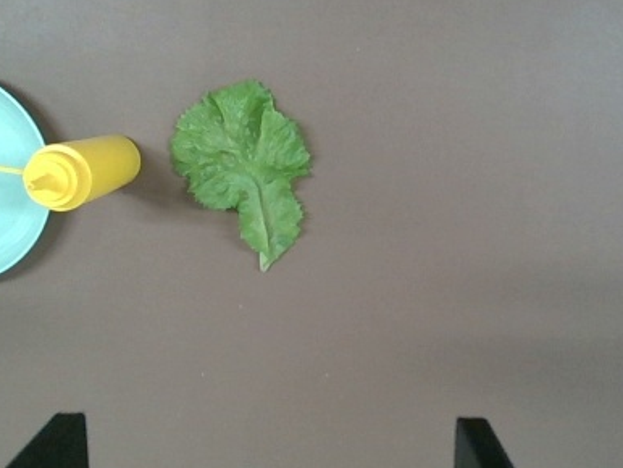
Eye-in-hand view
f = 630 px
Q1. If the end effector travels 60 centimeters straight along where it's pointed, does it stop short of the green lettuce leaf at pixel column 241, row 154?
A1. no

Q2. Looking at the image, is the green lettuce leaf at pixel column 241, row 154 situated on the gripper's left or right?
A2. From what I can see, left.

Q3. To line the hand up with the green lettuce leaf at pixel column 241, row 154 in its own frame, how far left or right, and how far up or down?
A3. You'd move 5.5 centimeters to the left and 5.8 centimeters up.

